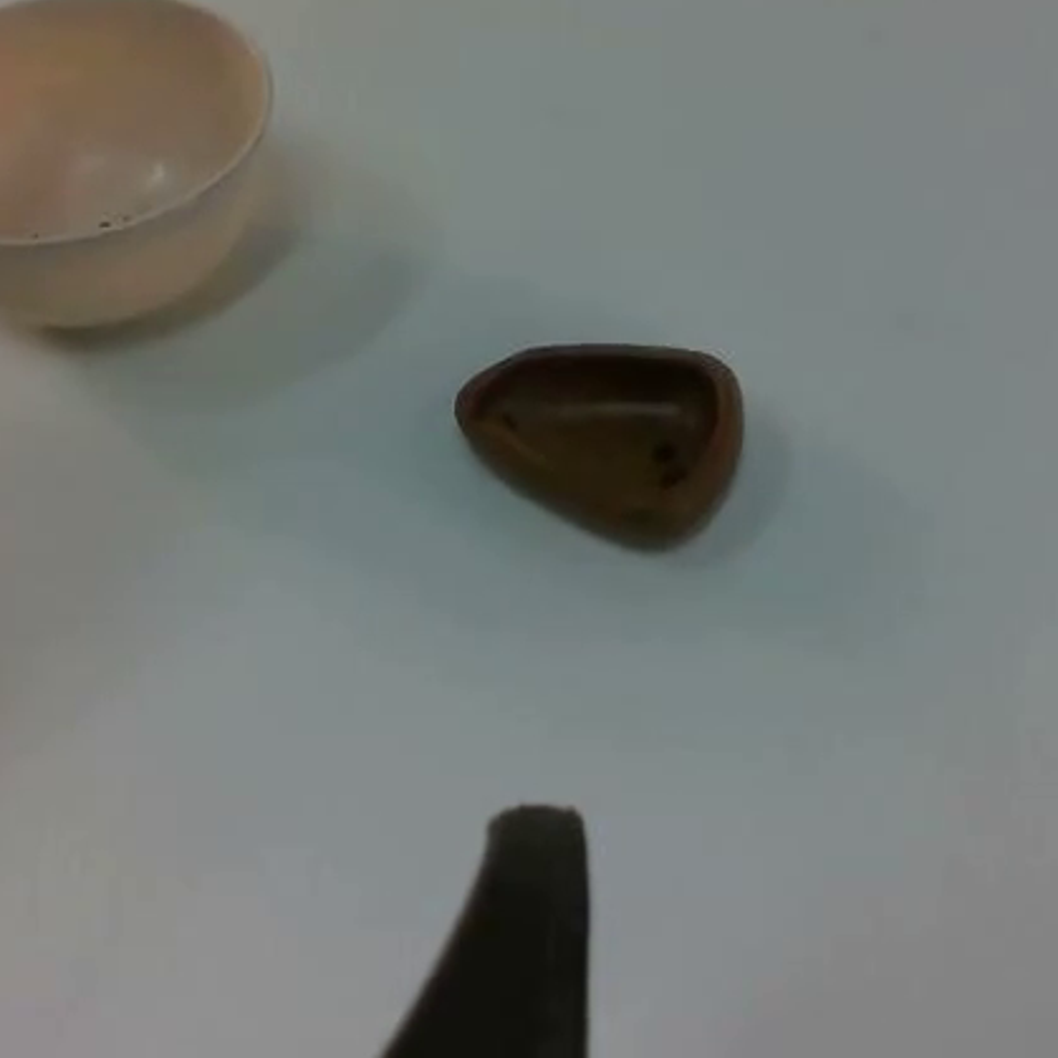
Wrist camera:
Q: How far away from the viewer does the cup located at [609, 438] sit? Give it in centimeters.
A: 50.6
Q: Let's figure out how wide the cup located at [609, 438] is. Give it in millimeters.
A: 89
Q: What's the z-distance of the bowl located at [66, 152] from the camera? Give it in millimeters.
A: 598
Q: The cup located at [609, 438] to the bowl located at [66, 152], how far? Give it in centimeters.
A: 25.1
